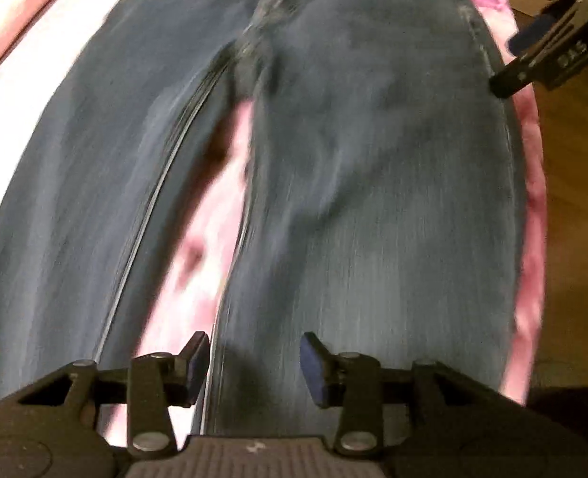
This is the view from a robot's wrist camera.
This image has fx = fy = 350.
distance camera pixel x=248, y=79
approximately 9.7 in
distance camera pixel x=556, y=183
approximately 8.9 in
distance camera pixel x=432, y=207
approximately 8.3 in
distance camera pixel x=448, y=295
approximately 7.5 in
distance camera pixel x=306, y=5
approximately 10.7 in
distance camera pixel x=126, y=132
approximately 9.8 in
